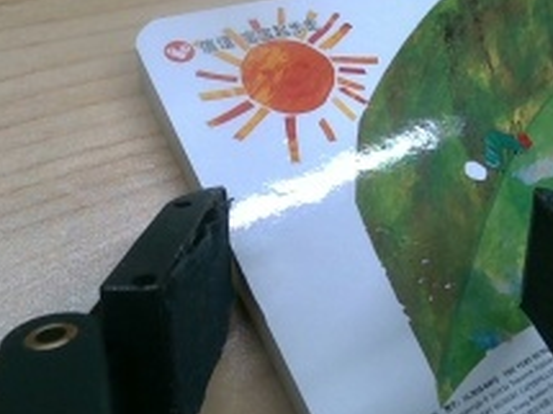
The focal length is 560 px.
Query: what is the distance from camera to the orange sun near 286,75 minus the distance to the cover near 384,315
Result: 3.1 cm.
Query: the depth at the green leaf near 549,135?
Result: 12.4 cm.
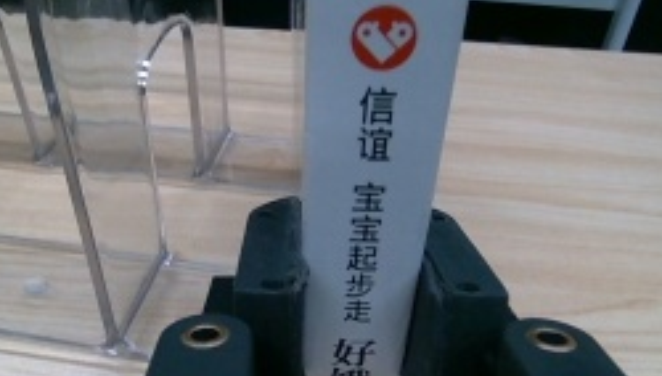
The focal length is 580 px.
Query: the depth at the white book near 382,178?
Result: 7.4 cm.
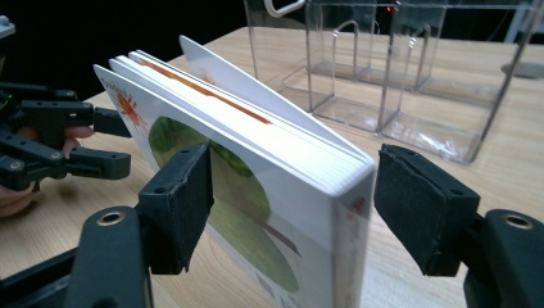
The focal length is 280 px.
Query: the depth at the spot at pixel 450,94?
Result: 31.4 cm.
